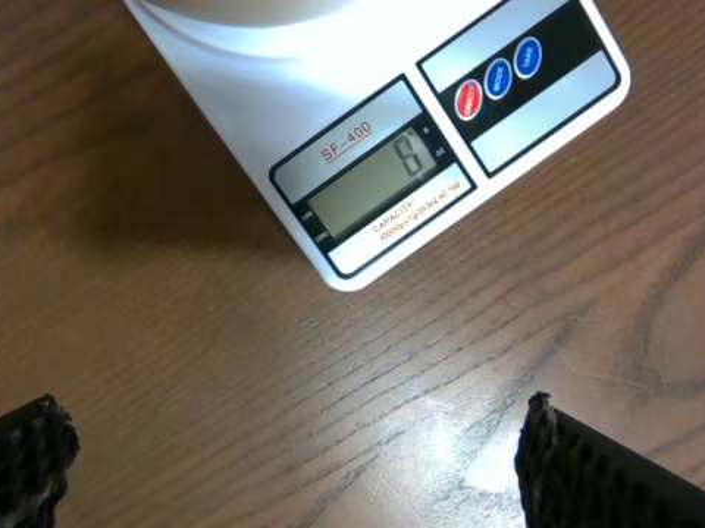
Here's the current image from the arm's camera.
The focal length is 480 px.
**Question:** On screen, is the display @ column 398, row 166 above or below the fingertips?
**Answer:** above

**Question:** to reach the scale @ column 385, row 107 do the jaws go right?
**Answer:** yes

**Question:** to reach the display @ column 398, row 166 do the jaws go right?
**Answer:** yes

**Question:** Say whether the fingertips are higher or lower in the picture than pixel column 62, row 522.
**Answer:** higher

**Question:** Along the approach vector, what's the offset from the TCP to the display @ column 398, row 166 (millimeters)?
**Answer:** 121

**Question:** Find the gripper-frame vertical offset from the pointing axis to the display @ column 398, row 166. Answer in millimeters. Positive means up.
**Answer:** 23

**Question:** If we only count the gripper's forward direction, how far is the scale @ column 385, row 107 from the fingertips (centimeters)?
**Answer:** 13

